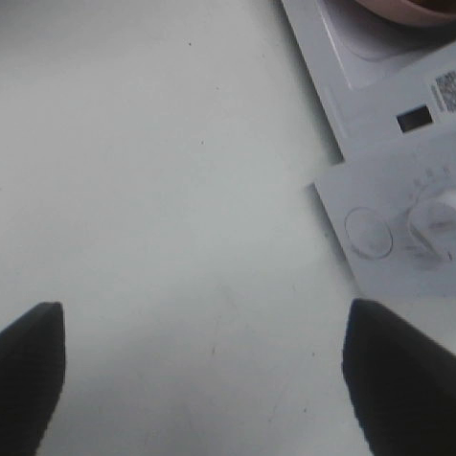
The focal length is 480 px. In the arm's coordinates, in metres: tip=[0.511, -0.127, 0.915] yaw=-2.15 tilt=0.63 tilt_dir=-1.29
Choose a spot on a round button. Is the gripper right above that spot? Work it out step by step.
Round button: pixel (369, 233)
Going straight down, the gripper lands at: (71, 292)
Gap right in the picture ≈ 0.178 m
Gap up in the picture ≈ 0.036 m
Picture right, in the arm's axes = (cos(yaw), sin(yaw)) = (cos(-2.15), sin(-2.15)) = (-0.547, -0.837)
Picture up, in the arm's axes = (-sin(yaw), cos(yaw)) = (0.837, -0.547)
Move = gap right × picture right + gap up × picture up = 0.178 × (-0.547, -0.837) + 0.036 × (0.837, -0.547) = (-0.067, -0.169) m
Goal = tip + move = (0.511, -0.127) + (-0.067, -0.169) = (0.444, -0.296) m
Distance to move = √((-0.067)² + (-0.169)²) = 0.182 m
Lined up (within 0.02 m)? 0.182 ≥ 0.02, so no
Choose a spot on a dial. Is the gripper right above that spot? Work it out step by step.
Dial: pixel (450, 223)
Going straight down, the gripper lands at: (71, 292)
Gap right in the picture ≈ 0.162 m
Gap up in the picture ≈ 0.038 m
Picture right, in the arm's axes = (cos(yaw), sin(yaw)) = (cos(-2.15), sin(-2.15)) = (-0.547, -0.837)
Picture up, in the arm's axes = (-sin(yaw), cos(yaw)) = (0.837, -0.547)
Move = gap right × picture right + gap up × picture up = 0.162 × (-0.547, -0.837) + 0.038 × (0.837, -0.547) = (-0.057, -0.156) m
Goal = tip + move = (0.511, -0.127) + (-0.057, -0.156) = (0.454, -0.283) m
Distance to move = √((-0.057)² + (-0.156)²) = 0.166 m
Lined up (within 0.02 m)? 0.166 ≥ 0.02, so no
